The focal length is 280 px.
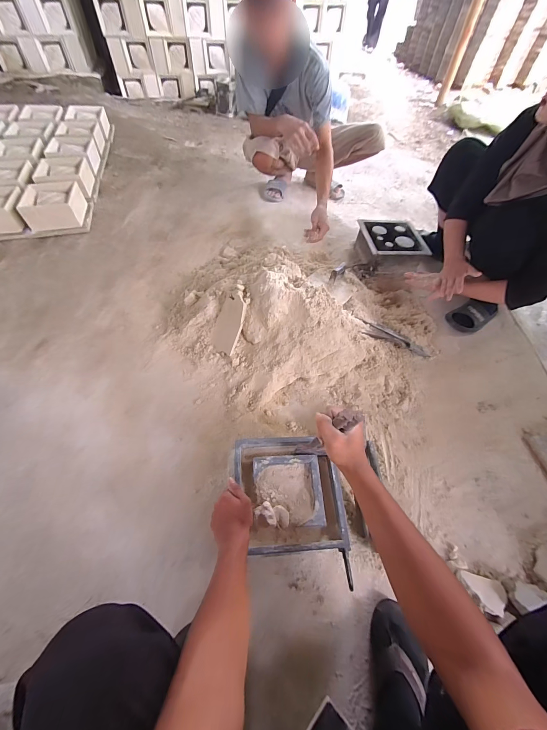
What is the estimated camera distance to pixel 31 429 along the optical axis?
0.78 meters

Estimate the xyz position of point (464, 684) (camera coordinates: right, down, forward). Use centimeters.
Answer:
(18.9, 31.7, 28.2)

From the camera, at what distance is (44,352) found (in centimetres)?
93.9

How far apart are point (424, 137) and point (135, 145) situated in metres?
2.07

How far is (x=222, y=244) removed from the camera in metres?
1.27

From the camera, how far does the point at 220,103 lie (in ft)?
7.16

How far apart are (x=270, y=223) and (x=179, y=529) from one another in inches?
51.18

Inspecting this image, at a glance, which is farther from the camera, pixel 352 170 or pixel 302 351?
pixel 352 170

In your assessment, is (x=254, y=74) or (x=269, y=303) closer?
(x=269, y=303)

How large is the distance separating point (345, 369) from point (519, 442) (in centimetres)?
56.5

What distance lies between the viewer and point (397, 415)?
0.86 m

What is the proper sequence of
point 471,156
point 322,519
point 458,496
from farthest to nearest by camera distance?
1. point 471,156
2. point 458,496
3. point 322,519

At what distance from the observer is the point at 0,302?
3.469 feet

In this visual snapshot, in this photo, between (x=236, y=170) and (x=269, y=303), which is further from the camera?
(x=236, y=170)

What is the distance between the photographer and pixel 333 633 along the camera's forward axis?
1.932ft

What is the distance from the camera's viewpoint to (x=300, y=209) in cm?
145.8

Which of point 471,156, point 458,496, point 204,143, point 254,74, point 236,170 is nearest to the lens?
point 458,496

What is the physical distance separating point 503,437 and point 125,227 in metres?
1.70

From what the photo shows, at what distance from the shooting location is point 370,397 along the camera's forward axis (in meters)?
0.86

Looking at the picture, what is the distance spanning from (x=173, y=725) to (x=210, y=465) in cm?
51.3

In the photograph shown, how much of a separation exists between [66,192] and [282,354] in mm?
1288

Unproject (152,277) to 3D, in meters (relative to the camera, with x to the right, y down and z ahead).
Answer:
(-0.490, -0.355, 1.150)

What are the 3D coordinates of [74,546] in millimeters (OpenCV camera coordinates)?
(-444, 405, 634)
